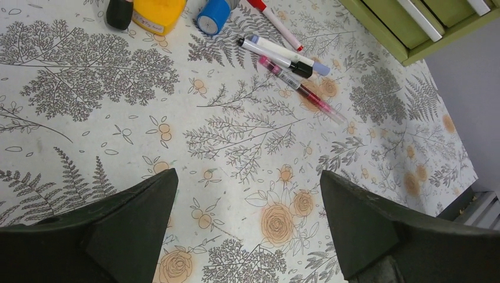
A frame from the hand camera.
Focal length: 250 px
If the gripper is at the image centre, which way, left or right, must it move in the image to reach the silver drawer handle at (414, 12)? Right
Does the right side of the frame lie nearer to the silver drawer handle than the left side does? Yes
